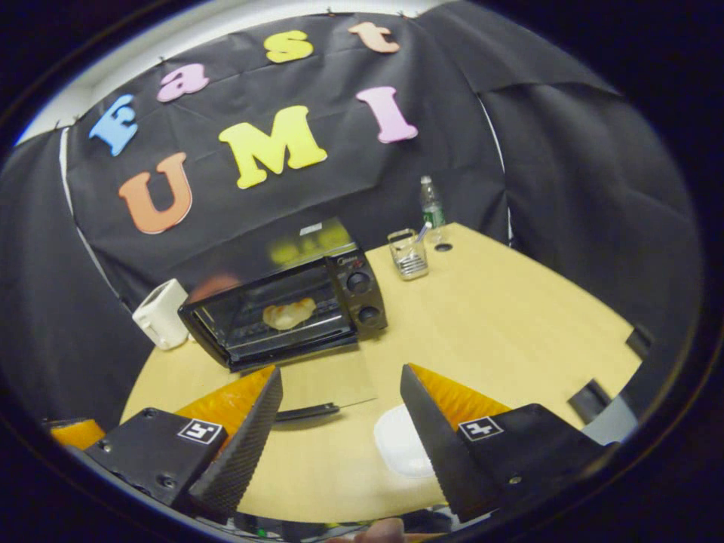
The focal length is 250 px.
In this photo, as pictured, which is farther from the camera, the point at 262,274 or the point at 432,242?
the point at 432,242

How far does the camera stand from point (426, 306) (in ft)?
1.61

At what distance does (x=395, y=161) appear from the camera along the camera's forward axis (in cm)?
85.3

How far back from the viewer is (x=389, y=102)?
74.5 cm

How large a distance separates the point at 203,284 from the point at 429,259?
57.2cm

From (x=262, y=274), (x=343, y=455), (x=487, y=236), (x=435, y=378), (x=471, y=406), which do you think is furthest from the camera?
(x=487, y=236)

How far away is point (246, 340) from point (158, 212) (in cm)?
70.2

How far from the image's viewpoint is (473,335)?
14.93 inches

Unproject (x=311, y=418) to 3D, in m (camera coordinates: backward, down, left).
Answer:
(-0.272, 0.231, 0.065)

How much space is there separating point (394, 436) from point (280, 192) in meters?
0.88

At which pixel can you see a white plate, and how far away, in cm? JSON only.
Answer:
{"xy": [399, 449], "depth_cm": 22.3}

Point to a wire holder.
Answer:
(409, 256)

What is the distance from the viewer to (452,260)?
630 mm

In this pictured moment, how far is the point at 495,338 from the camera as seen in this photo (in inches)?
13.97

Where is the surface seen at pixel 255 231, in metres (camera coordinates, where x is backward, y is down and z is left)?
(-0.837, -0.172, 0.398)

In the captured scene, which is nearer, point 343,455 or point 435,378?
point 435,378

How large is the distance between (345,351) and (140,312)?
59.1cm

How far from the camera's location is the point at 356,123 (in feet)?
2.53

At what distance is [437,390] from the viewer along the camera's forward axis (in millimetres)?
106
